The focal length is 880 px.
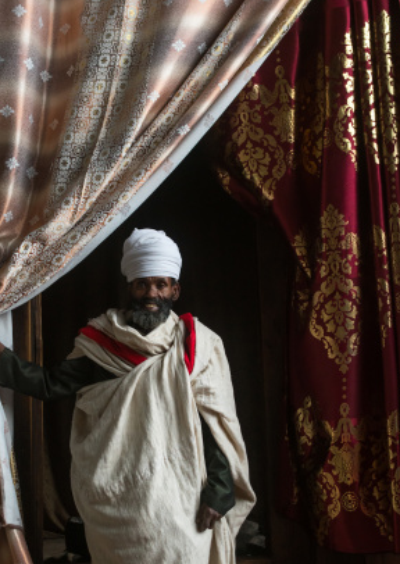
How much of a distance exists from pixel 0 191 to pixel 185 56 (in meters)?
0.73

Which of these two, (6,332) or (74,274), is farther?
(74,274)

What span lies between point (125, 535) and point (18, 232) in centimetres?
101

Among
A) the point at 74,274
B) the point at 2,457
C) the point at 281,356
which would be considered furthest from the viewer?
the point at 74,274

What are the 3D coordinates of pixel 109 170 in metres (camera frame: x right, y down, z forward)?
(-0.29, -0.35, 2.78)

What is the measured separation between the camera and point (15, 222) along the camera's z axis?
2.82 m

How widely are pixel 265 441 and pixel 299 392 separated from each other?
0.39m

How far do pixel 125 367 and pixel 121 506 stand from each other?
1.44 ft

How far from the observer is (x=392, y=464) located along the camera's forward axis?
2.75 m

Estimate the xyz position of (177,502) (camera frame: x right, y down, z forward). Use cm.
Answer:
(-7, 65, 257)

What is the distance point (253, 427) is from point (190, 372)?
48.0 inches

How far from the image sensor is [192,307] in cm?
400

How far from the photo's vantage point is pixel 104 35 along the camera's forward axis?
2.93 meters

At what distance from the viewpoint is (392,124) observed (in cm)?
291

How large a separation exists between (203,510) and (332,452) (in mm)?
489

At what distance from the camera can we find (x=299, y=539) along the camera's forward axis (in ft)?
10.4

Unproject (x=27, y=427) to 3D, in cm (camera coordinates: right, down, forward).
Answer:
(-60, 51, 302)

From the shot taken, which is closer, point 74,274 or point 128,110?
point 128,110

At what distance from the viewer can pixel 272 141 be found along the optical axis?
3010 mm

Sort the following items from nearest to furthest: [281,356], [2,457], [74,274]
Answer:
[2,457]
[281,356]
[74,274]

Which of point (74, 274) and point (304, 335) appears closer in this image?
point (304, 335)

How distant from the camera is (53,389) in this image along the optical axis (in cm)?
275

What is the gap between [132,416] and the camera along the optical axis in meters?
2.67
